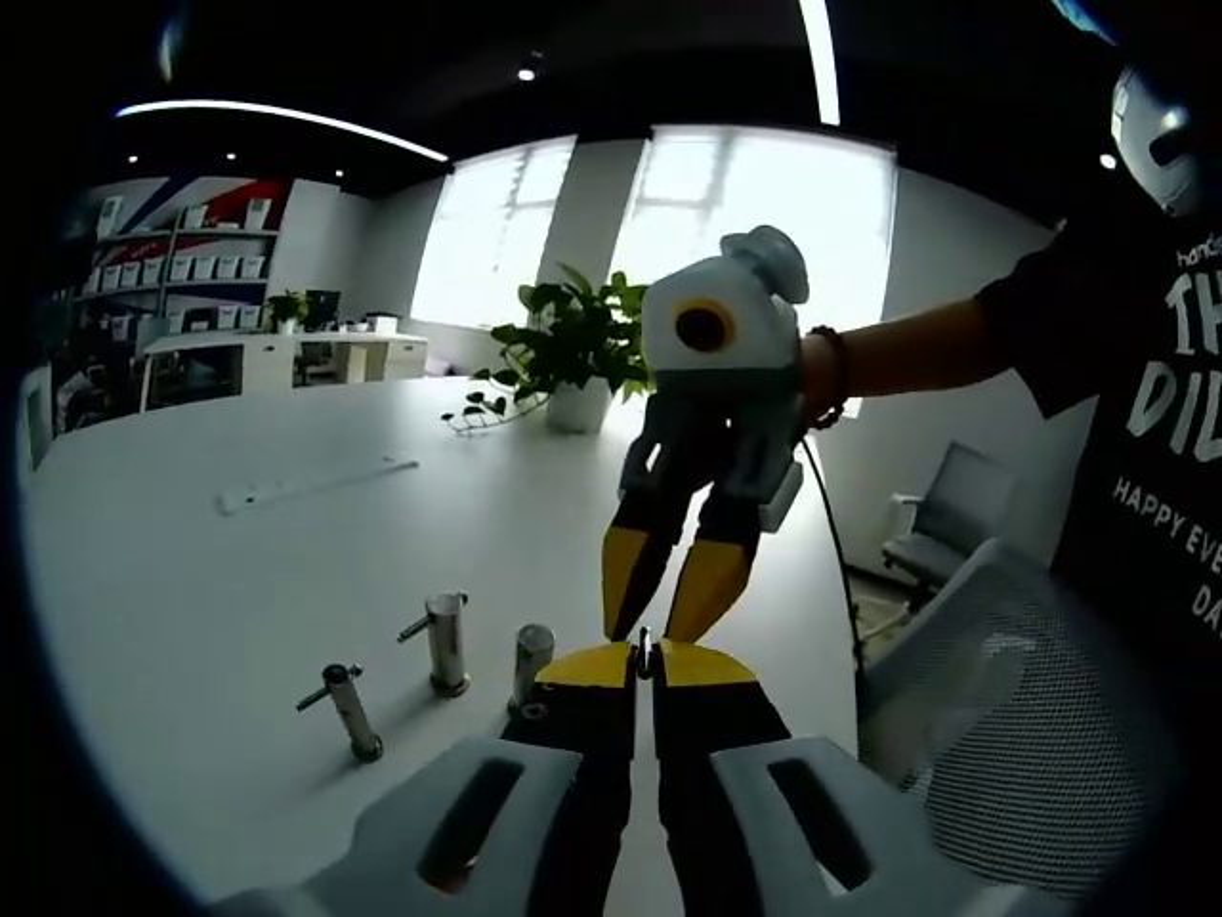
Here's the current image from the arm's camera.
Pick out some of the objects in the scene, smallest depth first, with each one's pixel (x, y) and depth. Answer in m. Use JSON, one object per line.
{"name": "metal cylinder", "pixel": [367, 746], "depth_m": 0.128}
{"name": "metal cylinder", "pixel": [535, 644], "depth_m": 0.177}
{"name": "metal cylinder", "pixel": [449, 677], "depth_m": 0.190}
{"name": "green potted plant", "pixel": [577, 346], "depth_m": 0.769}
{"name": "gray mesh chair", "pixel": [967, 501], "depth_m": 1.581}
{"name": "white cabinet", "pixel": [400, 358], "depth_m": 2.696}
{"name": "gray mesh chair", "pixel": [314, 362], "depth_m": 2.959}

